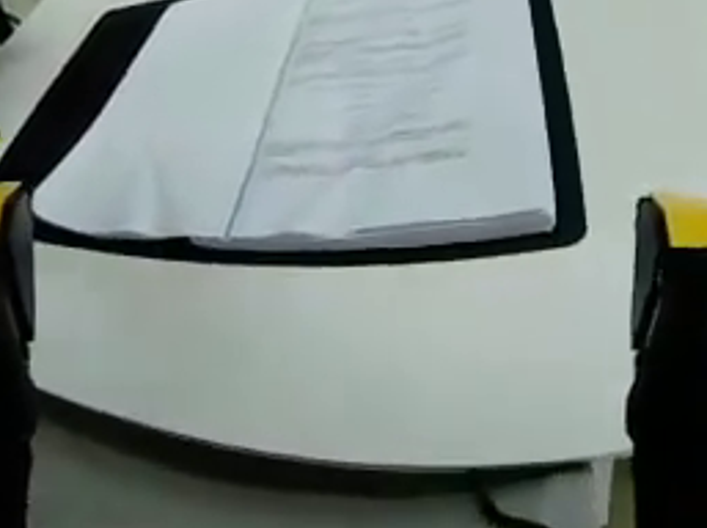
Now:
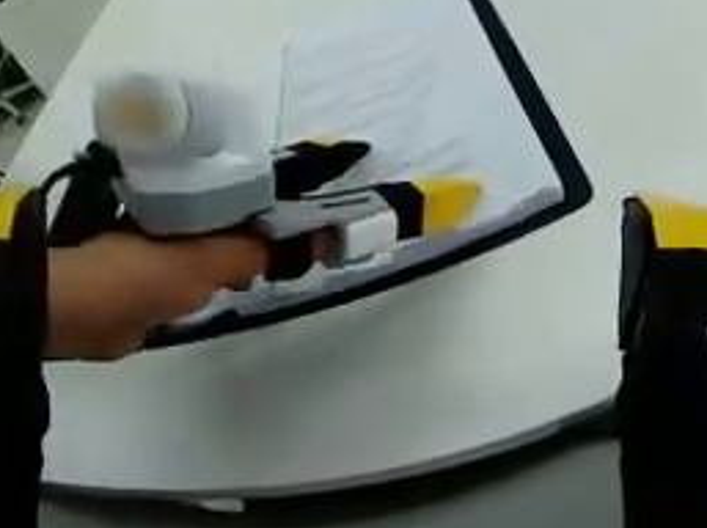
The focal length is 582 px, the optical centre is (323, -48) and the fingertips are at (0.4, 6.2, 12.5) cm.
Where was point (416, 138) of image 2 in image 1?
[423, 107]
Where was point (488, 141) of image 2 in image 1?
[493, 133]
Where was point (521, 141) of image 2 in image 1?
[528, 144]
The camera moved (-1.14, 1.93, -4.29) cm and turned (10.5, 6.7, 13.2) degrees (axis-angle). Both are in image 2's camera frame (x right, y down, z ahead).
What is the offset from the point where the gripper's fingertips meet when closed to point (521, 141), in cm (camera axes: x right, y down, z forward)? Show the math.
In image 1: (528, 144)
Lens distortion: large, but it mostly cancels out here
Without the rotation = (528, 144) rotated by (-10.5, -6.7, -13.2) degrees = (518, 212)
Disparity in y = 212 - 141 = 71 px
Pixels from centre = 212 - (-48) = 260 px
Depth = (focal length * move down - pixels from centre * move ahead) / disparity = (582 * 1.93 - 260 * (-4.29)) / 71 = (1123.26 - (-1115.4)) / 71 = 2238.66 / 71 = 31.5 cm
Right of the camera: about 11.6 cm
Down from the camera: about 11.1 cm
Offset = (right, down, depth) - fingertips = (11.6, 11.1, 31.5) - (0.4, 6.2, 12.5) = (11.2, 4.9, 19.0) cm
Between the fingers? no
